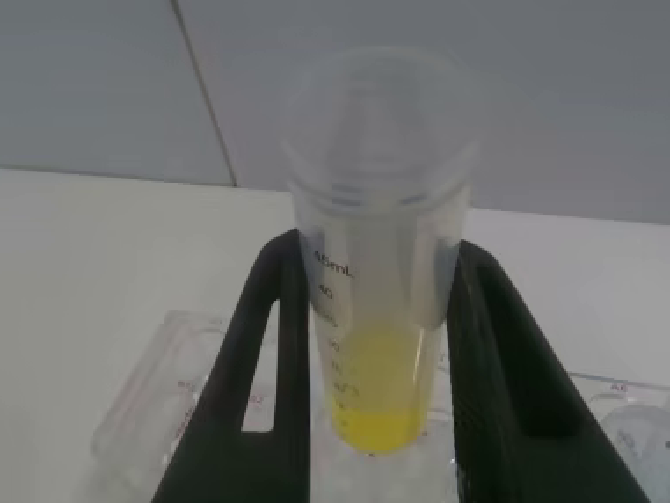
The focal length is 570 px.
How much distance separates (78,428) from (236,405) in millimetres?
293

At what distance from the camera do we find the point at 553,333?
0.34 m

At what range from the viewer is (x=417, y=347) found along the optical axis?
0.411ft

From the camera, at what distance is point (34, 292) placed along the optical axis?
1.374ft

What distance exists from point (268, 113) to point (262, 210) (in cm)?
7.7

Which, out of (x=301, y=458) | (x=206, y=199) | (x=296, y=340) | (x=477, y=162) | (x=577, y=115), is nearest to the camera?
(x=301, y=458)

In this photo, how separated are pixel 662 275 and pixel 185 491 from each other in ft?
1.19

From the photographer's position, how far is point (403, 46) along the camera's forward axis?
34.6 centimetres

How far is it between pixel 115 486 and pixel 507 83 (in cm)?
32.0

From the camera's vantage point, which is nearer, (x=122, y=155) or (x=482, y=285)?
(x=482, y=285)

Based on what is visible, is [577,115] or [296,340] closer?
[296,340]

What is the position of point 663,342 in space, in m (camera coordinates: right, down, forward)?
(0.187, 0.052, 0.323)

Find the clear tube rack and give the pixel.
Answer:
(166, 396)

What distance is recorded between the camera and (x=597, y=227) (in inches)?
15.42

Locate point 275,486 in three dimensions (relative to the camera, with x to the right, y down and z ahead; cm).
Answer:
(-0.8, 3.1, 7.3)

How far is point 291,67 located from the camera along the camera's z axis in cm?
37.7

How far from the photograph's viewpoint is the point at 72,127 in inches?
18.61

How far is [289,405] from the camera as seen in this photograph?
0.285 ft
